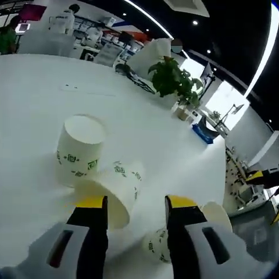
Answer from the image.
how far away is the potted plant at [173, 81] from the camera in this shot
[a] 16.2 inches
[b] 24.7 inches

[b]

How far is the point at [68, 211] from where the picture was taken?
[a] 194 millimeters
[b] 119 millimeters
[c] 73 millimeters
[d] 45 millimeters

[b]

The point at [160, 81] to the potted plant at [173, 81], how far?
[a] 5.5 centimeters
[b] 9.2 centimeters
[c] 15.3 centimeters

[b]

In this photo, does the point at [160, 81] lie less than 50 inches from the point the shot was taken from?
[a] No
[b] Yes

[b]

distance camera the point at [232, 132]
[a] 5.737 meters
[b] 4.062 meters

[b]

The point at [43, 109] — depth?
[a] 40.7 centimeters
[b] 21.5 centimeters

[b]

